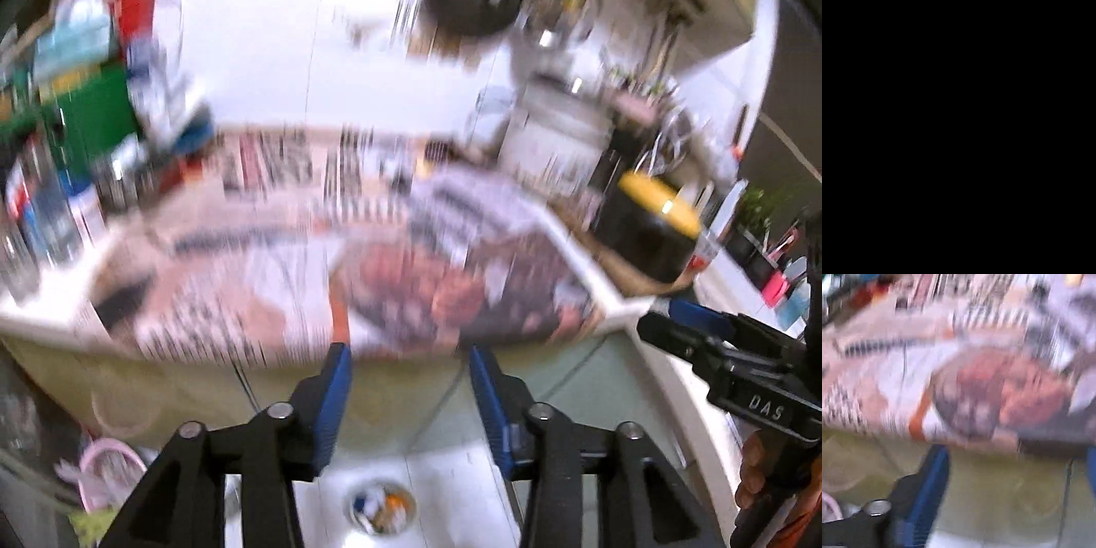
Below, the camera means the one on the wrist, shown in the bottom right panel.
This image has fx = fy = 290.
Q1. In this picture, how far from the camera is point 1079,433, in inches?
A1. Close to 11.9 in.

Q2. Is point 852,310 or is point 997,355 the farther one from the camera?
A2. I think point 852,310.

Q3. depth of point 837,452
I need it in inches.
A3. It's 25.5 in away.

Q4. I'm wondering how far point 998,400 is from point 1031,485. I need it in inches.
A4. That's roughly 7.5 in.

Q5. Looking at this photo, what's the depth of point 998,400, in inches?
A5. Roughly 14.4 in from the viewpoint.

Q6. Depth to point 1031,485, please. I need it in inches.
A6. The depth is 18.5 in.

